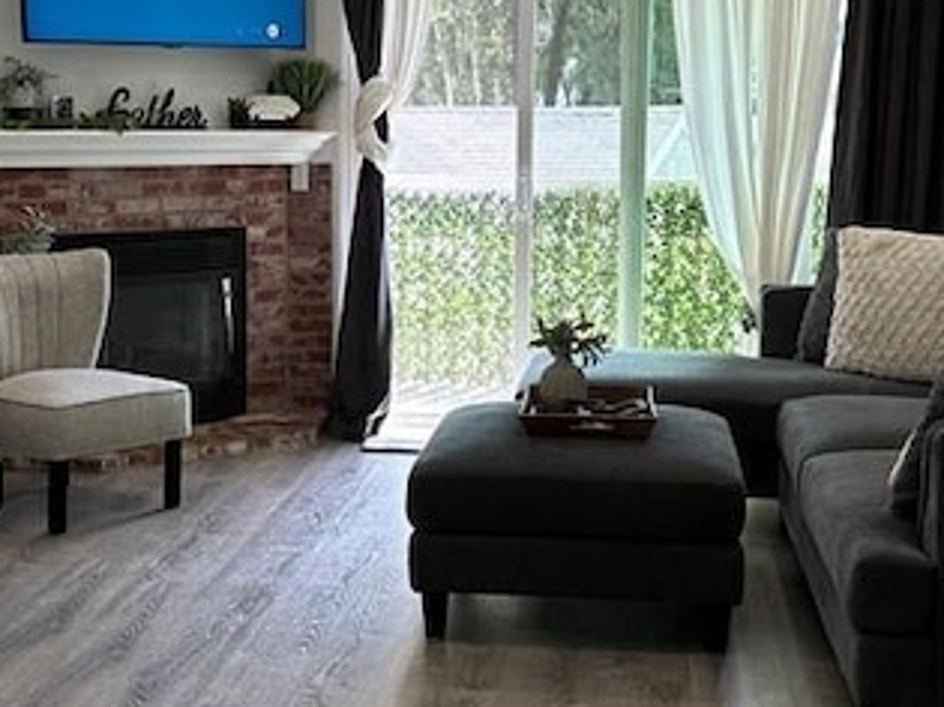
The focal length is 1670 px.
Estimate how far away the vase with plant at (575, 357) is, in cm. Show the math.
Edges: (569, 316), (569, 408)
Physical size ≈ 25.0 cm
Size in the image = 408 − 316 = 92 px
Depth = focal length × physical size / size in the image = 1670 × 25.0 / 92 = 453.8 cm
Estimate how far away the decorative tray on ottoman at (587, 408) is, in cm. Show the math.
Edges: (516, 401), (656, 409)
Physical size ≈ 36.9 cm
Size in the image = √((656 − 516)² + (409 − 401)²) = 140 px
Depth = focal length × physical size / size in the image = 1670 × 36.9 / 140 = 440.2 cm
